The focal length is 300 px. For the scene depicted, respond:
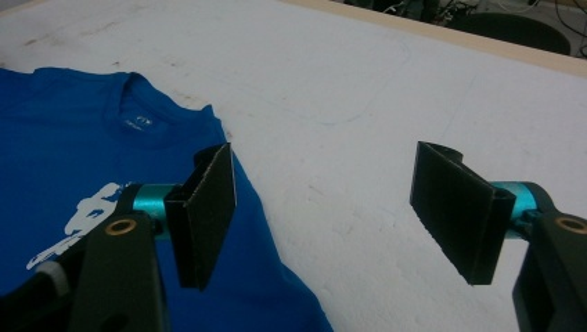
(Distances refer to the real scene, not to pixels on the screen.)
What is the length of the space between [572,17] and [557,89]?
2.038 meters

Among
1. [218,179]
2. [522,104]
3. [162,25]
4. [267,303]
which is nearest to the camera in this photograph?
[218,179]

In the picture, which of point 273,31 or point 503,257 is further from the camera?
point 273,31

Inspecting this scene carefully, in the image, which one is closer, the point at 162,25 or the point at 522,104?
the point at 522,104

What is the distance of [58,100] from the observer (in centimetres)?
32.1

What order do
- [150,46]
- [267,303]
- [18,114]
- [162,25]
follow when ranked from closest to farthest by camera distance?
[267,303] < [18,114] < [150,46] < [162,25]

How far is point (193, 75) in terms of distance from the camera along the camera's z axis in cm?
33.9

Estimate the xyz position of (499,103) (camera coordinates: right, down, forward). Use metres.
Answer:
(0.192, -0.058, 0.278)

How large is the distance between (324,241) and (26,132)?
1.004 ft

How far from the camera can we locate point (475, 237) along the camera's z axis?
0.251 feet

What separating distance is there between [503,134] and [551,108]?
6.4 centimetres

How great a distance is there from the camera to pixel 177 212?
0.071 metres

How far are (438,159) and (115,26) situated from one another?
504mm

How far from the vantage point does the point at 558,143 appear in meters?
0.242

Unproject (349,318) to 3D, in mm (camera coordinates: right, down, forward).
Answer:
(32, 86, 167)

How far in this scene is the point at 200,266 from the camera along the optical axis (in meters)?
0.076

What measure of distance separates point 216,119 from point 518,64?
1.045 ft

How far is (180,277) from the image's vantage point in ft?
0.248

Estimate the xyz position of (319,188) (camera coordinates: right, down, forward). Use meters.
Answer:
(0.020, 0.018, 0.227)

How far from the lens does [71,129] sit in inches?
11.30

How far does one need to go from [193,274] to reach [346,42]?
0.354m

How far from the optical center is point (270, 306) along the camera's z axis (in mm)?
165

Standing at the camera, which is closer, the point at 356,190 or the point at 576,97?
the point at 356,190
